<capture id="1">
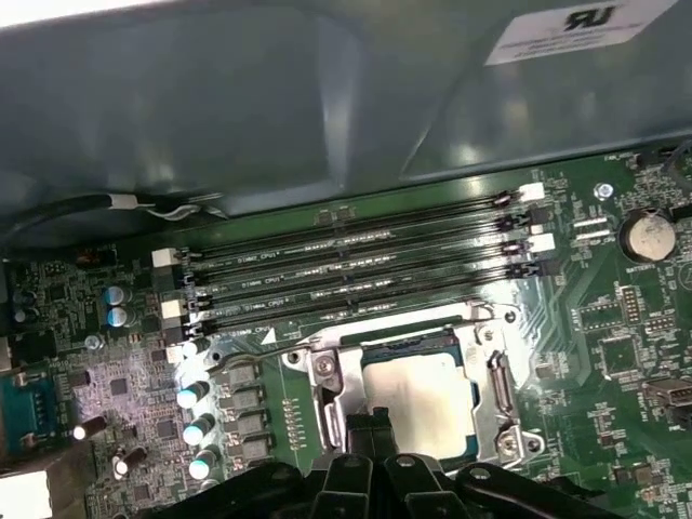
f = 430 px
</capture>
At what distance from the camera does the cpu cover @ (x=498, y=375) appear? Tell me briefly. The depth is 17.8 centimeters.
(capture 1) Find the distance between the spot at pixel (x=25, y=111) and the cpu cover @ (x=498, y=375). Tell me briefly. Approximately 17.5 centimeters.
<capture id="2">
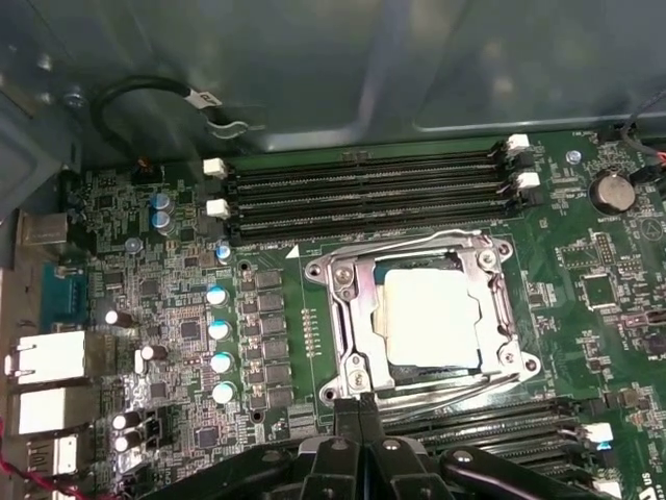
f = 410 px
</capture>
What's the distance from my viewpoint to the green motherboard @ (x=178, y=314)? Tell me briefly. Estimated at 18.4 centimeters.
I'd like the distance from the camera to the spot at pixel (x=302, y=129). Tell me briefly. Its depth is about 20.0 centimeters.
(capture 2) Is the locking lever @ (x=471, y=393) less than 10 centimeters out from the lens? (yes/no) no
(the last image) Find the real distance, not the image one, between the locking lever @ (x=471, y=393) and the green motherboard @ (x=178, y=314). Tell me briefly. That's roughly 13.6 centimeters.
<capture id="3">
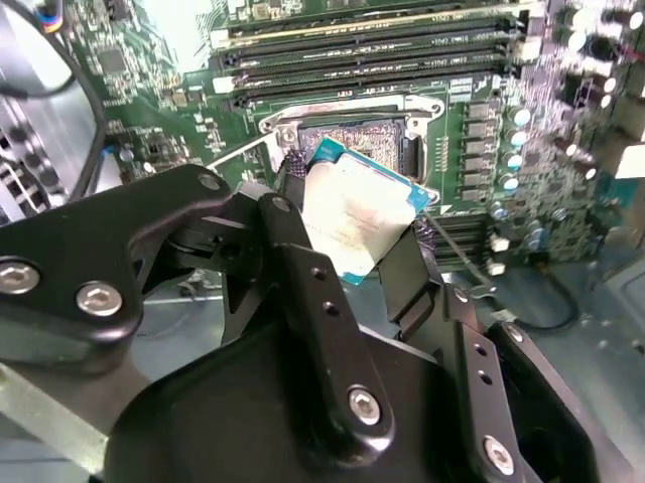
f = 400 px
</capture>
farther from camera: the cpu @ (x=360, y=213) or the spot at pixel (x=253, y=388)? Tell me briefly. The cpu @ (x=360, y=213) is deeper.
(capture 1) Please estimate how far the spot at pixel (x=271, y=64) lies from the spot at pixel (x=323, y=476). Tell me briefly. I get 9.5 centimeters.
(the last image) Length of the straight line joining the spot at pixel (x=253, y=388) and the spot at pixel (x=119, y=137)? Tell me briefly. Somewhere around 21.7 centimeters.
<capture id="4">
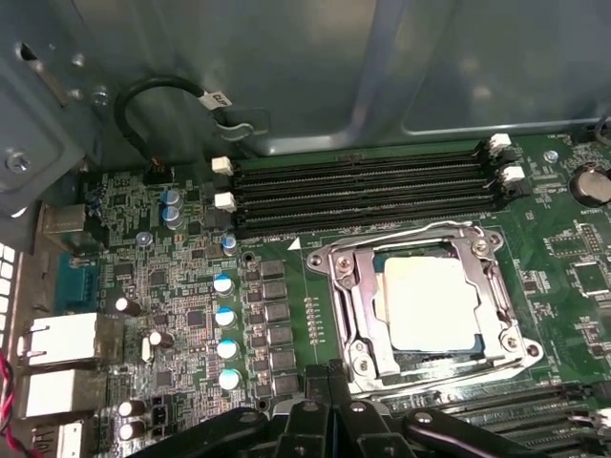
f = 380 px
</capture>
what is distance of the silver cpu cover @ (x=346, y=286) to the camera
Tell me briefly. Close to 17.8 centimeters.
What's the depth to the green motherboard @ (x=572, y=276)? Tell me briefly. It's roughly 19.1 centimeters from the lens.
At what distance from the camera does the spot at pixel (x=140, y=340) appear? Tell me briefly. Approximately 16.7 centimeters.
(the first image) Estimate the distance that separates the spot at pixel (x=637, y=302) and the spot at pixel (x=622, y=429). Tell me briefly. ~5.6 centimeters
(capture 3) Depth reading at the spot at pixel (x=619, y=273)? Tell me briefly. Close to 22.2 centimeters.
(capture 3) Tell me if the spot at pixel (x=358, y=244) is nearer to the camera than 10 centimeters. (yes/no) no
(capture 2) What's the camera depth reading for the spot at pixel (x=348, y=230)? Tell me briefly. Its depth is about 19.8 centimeters.
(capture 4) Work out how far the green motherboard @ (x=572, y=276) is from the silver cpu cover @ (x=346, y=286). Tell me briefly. Approximately 11.8 centimeters.
